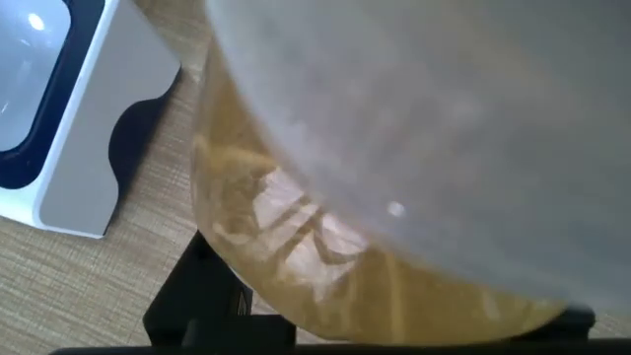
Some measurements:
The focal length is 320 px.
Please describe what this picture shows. The picture shows a close, blurred view of a large pale rounded object and a shiny, translucent yellowish item above black gripper parts, with a white and grey object with dark trim resting on a light brown surface to the left.
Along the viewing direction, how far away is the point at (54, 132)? The depth is 5.3 inches.
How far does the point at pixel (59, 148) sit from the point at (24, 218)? I'd say 1.3 inches.
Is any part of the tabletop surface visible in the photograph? Yes, part of the tabletop surface is visible.
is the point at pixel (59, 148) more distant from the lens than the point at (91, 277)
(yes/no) no
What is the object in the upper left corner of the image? A white and grey device with dark trim
